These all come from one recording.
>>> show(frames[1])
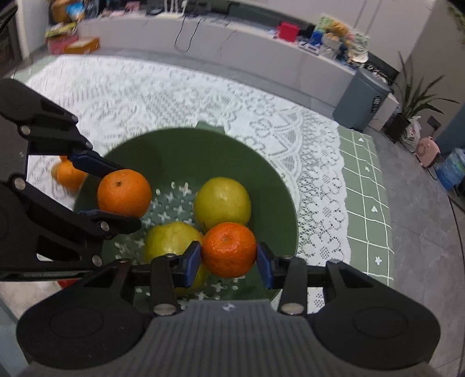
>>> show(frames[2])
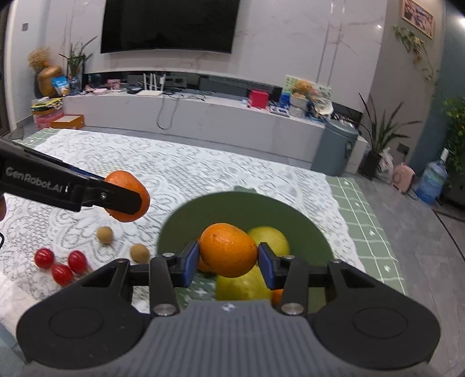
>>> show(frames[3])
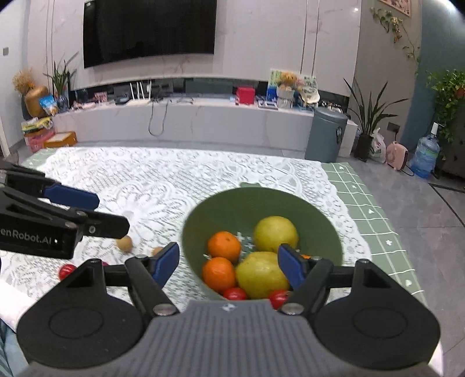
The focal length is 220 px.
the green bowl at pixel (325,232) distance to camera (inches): 10.7
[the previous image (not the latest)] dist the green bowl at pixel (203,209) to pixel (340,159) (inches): 52.3
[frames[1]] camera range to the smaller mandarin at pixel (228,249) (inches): 5.3
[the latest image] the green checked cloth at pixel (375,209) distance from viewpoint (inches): 17.0
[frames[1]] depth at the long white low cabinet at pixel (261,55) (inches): 48.2
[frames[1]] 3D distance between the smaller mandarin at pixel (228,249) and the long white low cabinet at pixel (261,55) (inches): 58.0
